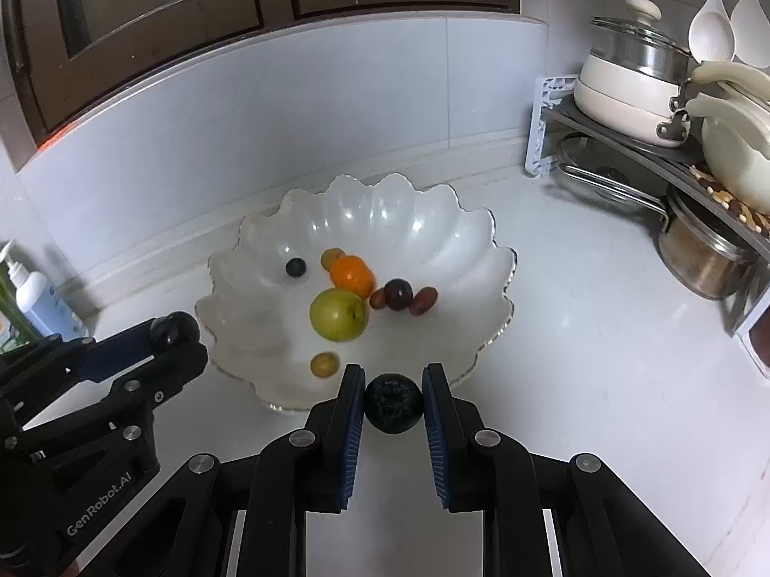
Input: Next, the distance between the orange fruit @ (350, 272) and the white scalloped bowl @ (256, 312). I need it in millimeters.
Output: 105 mm
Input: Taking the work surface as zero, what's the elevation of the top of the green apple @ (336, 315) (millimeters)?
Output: 55 mm
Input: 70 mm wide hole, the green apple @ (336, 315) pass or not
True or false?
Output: true
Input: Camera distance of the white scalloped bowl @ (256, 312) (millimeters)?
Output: 316 mm
